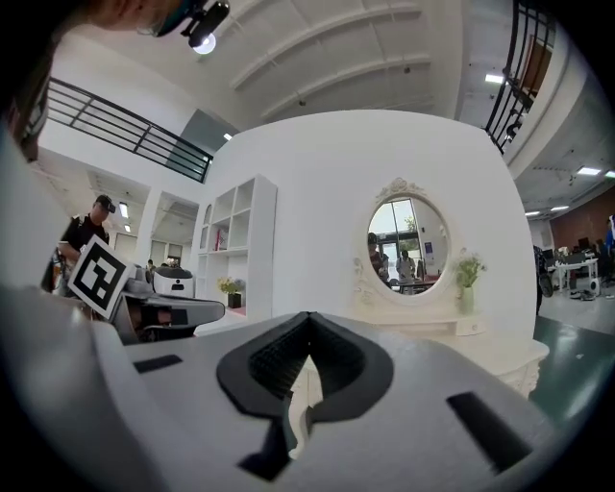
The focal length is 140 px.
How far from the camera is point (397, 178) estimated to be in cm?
73.7

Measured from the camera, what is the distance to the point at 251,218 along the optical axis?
1028mm

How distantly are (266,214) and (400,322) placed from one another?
3.834ft

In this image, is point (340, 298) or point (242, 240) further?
point (242, 240)

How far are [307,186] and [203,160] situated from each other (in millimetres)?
3307

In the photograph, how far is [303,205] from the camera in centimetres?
112.8

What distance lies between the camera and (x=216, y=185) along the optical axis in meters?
2.119

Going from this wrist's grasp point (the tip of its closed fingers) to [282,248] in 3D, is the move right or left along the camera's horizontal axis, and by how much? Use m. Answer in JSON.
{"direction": "left", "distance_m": 0.204}

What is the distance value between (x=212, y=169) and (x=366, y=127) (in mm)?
2916

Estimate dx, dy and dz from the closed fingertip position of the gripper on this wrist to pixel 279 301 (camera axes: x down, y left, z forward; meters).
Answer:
(0.410, 0.227, 0.957)

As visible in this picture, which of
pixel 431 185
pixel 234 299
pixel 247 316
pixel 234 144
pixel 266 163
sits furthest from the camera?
pixel 234 144

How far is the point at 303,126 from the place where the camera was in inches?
53.38

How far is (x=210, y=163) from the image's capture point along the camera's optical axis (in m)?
2.766

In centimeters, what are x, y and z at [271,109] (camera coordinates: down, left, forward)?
(-441.1, 125.6, 371.2)

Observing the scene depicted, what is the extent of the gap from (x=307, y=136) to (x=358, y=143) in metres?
0.591

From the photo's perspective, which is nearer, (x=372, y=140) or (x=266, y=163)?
(x=372, y=140)

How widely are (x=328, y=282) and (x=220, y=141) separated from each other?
4.994 m

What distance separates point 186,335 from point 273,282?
1.019 metres

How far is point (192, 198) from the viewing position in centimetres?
230.8

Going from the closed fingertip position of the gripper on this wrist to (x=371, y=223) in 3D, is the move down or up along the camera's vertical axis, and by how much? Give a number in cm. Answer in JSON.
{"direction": "up", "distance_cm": 16.1}

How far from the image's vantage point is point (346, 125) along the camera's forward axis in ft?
3.519

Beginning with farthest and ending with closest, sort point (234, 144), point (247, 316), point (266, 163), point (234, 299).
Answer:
point (234, 144) → point (266, 163) → point (234, 299) → point (247, 316)

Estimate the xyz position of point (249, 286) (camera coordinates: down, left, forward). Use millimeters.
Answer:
(310, 411, 927)

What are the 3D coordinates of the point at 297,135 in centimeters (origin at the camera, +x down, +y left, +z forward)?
(-116.5, 13.0, 136.5)

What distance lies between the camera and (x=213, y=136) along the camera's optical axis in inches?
127.24

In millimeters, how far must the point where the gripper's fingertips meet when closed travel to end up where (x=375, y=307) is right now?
758
